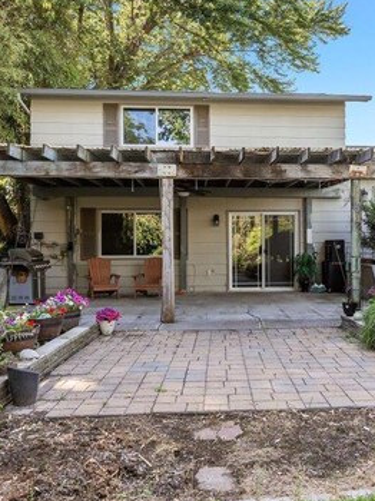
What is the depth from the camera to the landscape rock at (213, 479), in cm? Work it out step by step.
Edge pixels: (195, 479), (234, 479)
Real size parallel to the image plane ≈ 21.1 cm
Size in the image = 234 − 195 = 39 px
Focal length ≈ 450 px
Distance from the camera = focal length × real size / size in the image = 450 × 21.1 / 39 = 243.5 cm
